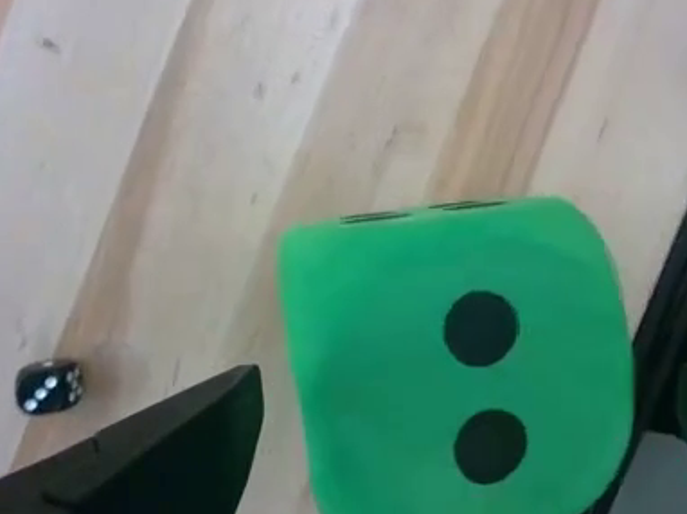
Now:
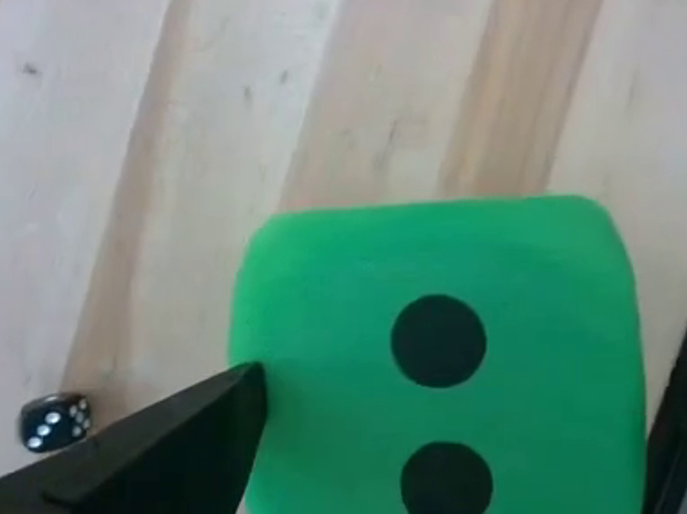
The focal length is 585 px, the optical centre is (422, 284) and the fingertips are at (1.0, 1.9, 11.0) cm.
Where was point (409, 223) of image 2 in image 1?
[448, 229]
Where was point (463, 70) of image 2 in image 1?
[459, 88]
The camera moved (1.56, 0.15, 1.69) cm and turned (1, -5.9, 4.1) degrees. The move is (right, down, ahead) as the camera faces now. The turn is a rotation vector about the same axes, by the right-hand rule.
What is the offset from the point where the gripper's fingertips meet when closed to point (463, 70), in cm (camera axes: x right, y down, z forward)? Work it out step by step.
In image 1: (459, 88)
Lens distortion: small
Corrected for the turn = (459, 88) rotated by (-1, 5.9, -4.1) degrees = (506, 93)
Shift in x = 506 − 463 = 43 px
Pixels from centre = 506 − 422 = 84 px
Depth = (focal length × move right − pixels from centre × move ahead) ÷ shift = (585 × 1.56 − 84 × 1.69) ÷ 43 = (912.6 − 141.96) ÷ 43 = 770.64 ÷ 43 = 17.9 cm
Right of the camera = (x − centre x) × depth ÷ focal length = (463 − 422) × 17.9 ÷ 585 = 1.3 cm
Down from the camera = (y − centre y) × depth ÷ focal length = (70 − 284) × 17.9 ÷ 585 = -6.5 cm
From the fingertips = (right, down, depth) − fingertips = (1.3, -6.5, 17.9) − (1.0, 1.9, 11.0) = (0.3, -8.4, 6.9) cm
Would the fingertips close on that exact spot? no
